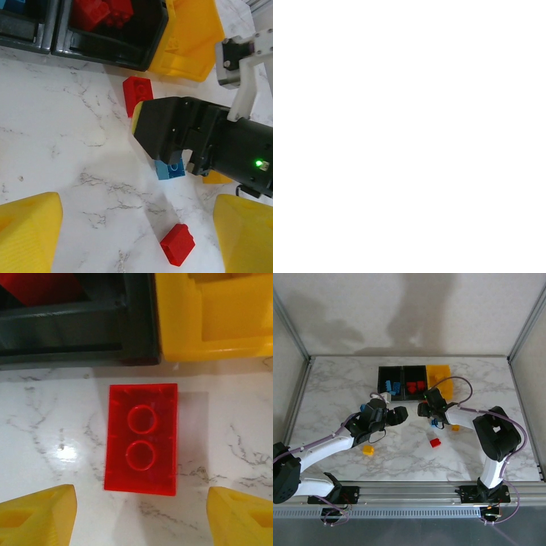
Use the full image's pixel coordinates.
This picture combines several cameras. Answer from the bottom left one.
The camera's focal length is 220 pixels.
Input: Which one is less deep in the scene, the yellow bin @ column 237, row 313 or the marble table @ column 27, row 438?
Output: the yellow bin
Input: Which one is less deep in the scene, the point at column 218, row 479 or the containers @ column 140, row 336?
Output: the containers @ column 140, row 336
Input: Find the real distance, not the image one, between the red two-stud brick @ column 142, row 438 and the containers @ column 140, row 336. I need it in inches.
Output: 1.7 in
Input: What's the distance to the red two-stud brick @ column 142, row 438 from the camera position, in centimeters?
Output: 10.2 cm
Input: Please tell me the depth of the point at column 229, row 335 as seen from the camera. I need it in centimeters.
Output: 8.3 cm
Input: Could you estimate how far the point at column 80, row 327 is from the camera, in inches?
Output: 3.7 in
